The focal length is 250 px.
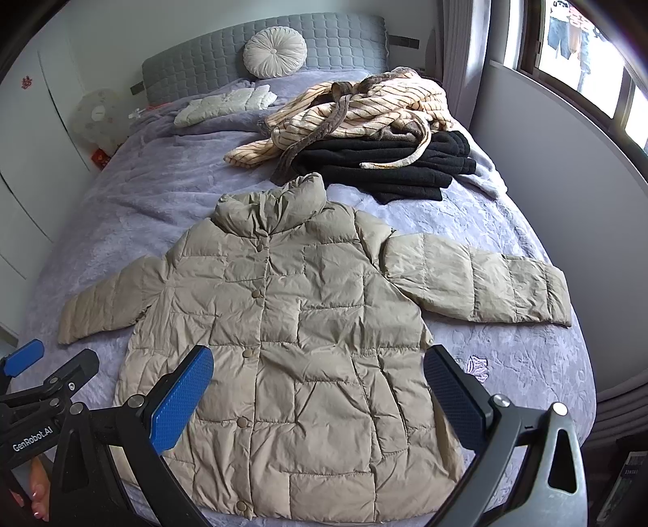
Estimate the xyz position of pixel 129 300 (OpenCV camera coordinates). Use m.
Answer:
(-0.383, 0.051, 0.393)

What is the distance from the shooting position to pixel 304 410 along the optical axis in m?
0.281

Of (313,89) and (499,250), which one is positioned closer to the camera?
(499,250)

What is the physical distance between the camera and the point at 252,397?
0.298 metres

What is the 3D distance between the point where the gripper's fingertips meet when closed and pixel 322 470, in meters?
0.210

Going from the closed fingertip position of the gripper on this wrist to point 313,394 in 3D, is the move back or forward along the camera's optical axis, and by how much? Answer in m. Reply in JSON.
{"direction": "forward", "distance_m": 0.164}

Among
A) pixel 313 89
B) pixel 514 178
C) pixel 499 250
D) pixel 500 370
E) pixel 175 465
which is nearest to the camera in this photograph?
pixel 175 465

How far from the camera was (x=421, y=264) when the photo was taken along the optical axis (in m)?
0.397

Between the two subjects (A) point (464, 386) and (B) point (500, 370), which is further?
(B) point (500, 370)

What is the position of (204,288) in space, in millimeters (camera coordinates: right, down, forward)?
(-195, 21, 393)

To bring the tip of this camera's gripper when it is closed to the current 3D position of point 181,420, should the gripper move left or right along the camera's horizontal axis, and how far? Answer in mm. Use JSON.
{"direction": "left", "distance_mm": 59}

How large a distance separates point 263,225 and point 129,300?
320mm

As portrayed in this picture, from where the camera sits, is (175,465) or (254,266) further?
(254,266)

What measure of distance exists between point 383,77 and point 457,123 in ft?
1.180

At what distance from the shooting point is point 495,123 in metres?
0.916

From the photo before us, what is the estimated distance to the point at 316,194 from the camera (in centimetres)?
45.8

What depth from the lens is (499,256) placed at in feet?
1.349

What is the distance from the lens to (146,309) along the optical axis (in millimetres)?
387

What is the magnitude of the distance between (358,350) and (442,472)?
21.2cm

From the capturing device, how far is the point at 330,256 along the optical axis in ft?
1.360

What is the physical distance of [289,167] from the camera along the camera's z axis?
562mm

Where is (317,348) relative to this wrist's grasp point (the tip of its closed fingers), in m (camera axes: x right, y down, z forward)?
(-0.003, 0.064, 0.202)

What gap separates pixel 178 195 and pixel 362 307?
2.018ft

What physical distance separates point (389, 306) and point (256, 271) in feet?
0.729

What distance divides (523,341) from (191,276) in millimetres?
631

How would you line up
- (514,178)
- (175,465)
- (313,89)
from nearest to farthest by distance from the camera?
1. (175,465)
2. (313,89)
3. (514,178)

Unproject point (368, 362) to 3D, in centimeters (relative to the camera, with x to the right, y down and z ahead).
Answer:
(6.8, 11.9, 32.3)
